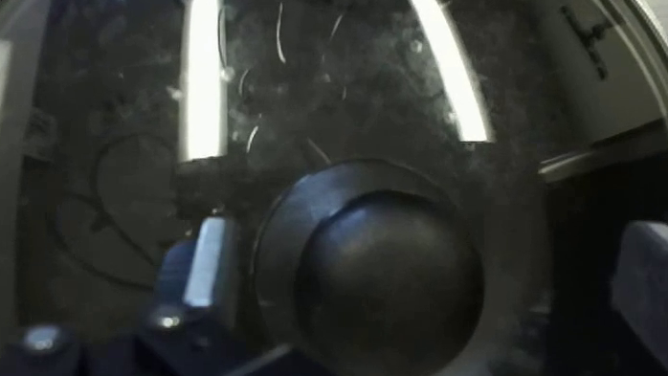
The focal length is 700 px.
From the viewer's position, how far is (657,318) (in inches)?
5.83

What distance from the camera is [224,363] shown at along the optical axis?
0.343ft

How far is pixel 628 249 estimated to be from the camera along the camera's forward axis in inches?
6.31

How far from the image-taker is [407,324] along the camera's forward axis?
0.582 feet

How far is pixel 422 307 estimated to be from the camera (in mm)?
178

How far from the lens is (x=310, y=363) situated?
0.099 metres

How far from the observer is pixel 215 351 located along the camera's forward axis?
10.8 cm

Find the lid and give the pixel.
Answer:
(330, 71)

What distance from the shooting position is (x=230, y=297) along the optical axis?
13.1cm
